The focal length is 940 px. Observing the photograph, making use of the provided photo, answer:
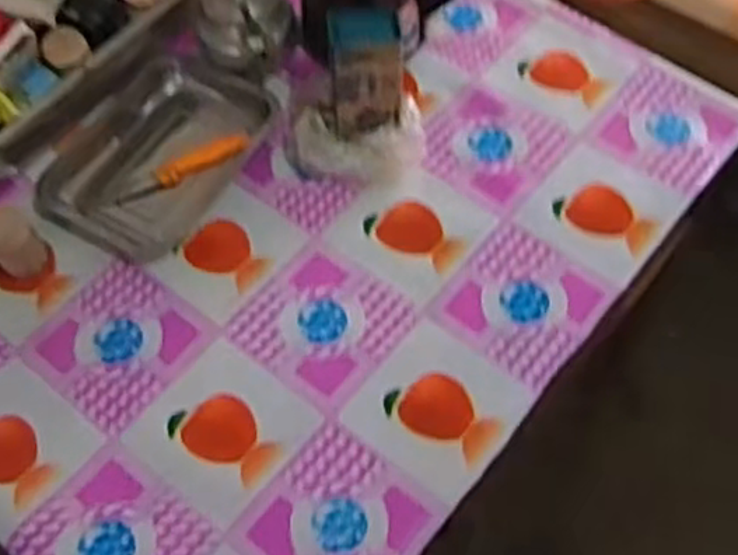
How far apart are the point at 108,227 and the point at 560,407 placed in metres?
1.005

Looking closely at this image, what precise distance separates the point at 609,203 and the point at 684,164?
105 millimetres

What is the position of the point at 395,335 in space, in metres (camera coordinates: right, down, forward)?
(0.027, 0.059, 0.967)

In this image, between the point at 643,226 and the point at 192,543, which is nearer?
the point at 192,543

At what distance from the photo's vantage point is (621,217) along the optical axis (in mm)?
1020

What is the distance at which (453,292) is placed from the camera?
99.0 cm

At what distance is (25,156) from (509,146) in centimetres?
55.6

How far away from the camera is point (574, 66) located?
114.2 cm

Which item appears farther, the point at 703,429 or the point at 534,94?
the point at 703,429

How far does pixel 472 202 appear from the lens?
3.431ft

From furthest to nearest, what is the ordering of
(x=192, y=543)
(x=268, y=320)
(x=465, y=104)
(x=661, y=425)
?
(x=661, y=425), (x=465, y=104), (x=268, y=320), (x=192, y=543)

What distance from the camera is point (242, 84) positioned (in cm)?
109.8

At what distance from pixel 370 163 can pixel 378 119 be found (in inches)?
2.09

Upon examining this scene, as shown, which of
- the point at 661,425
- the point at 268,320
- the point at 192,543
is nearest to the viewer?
the point at 192,543

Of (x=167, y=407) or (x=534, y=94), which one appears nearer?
(x=167, y=407)

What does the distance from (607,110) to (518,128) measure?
0.365 ft

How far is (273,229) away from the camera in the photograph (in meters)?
1.034

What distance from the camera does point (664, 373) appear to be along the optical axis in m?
1.784

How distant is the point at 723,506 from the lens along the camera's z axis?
178.0 cm

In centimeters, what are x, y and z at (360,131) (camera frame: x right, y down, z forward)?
(-0.9, -16.0, 101.7)

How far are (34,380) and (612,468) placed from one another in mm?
1168

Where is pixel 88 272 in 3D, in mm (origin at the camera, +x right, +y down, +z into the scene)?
(-303, -6, 1020)

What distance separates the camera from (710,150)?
3.479 feet
